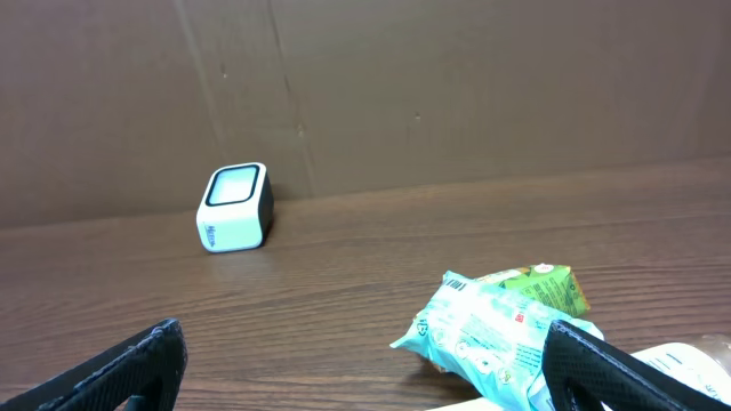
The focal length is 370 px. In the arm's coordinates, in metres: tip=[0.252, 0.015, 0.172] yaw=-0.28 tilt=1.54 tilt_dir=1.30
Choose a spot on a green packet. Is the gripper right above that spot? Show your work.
Green packet: at (544, 281)
Going straight down, the gripper lands: below the picture
Error right in the picture: about 0.125 m
Error up in the picture: about 0.168 m
Picture right, in the arm's axes = (cos(yaw), sin(yaw)) = (cos(-0.28), sin(-0.28)) = (0.961, -0.276)
Picture up, in the arm's axes = (-sin(yaw), cos(yaw)) = (0.276, 0.961)
Move = error right * picture right + error up * picture up = 0.125 * (0.961, -0.276) + 0.168 * (0.276, 0.961) = (0.166, 0.127) m
Goal = tip + move = (0.252, 0.015) + (0.166, 0.127) = (0.418, 0.142) m
Distance to move = sqrt(0.166^2 + 0.127^2) = 0.209 m
Lined up (within 0.02 m)? 0.209 >= 0.02, so no
